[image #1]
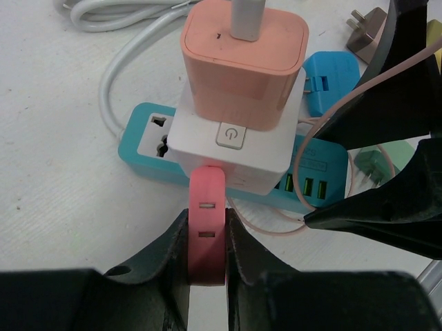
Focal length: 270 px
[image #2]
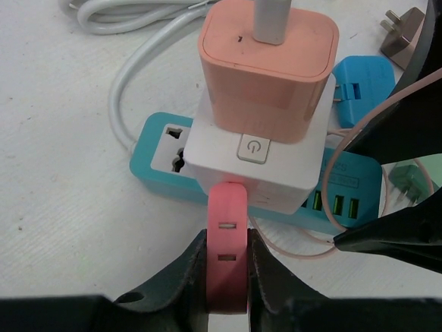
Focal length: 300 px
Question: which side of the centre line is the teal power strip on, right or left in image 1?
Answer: right

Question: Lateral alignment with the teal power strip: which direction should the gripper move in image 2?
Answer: right

